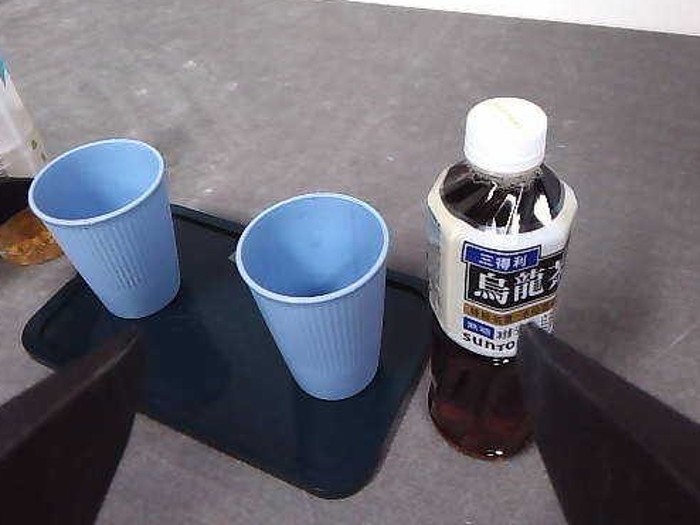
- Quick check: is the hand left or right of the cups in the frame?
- right
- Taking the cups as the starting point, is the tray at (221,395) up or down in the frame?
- down
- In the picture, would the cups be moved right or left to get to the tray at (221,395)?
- right
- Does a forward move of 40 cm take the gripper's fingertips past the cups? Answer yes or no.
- yes
